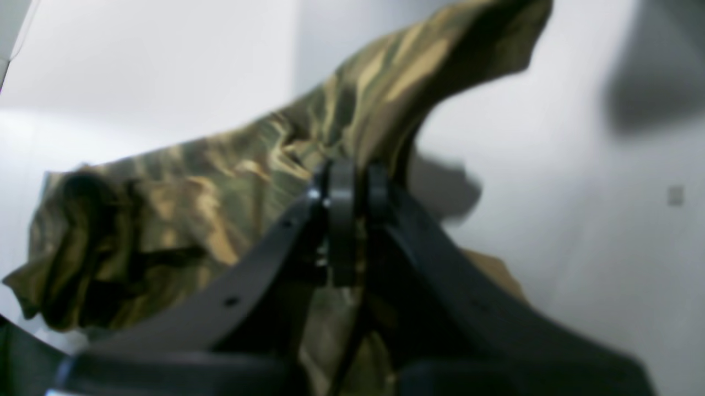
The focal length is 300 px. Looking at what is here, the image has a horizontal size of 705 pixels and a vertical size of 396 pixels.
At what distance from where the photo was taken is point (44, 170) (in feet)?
1.231

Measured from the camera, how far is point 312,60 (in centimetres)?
24.8

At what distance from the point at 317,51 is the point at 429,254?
226 mm

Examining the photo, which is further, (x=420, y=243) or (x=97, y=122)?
(x=97, y=122)

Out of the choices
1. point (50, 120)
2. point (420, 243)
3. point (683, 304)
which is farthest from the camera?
point (50, 120)

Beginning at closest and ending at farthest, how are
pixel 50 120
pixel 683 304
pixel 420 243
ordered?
pixel 420 243 → pixel 683 304 → pixel 50 120

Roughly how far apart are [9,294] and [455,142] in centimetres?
54.1

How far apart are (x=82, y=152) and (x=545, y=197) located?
46.9 centimetres

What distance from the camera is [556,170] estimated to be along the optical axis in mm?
177

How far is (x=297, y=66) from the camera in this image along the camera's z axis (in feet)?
0.829

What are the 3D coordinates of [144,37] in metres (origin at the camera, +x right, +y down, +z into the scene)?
(-0.234, -0.181, 0.335)

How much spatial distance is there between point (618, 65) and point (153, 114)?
0.388 metres

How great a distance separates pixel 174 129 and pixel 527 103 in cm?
30.6

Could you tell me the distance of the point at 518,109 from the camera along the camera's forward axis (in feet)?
0.616

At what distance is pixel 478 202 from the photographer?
189 millimetres

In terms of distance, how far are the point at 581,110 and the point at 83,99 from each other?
1.658 feet

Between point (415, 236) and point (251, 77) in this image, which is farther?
point (251, 77)

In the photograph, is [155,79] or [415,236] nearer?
[415,236]

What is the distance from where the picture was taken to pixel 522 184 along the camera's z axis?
0.182m

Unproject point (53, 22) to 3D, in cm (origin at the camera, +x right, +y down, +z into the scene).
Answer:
(-42.8, -25.2, 42.1)

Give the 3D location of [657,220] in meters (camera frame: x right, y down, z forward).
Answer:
(0.161, 0.011, 0.157)

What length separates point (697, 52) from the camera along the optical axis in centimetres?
15.8

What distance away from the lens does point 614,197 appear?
16.5cm
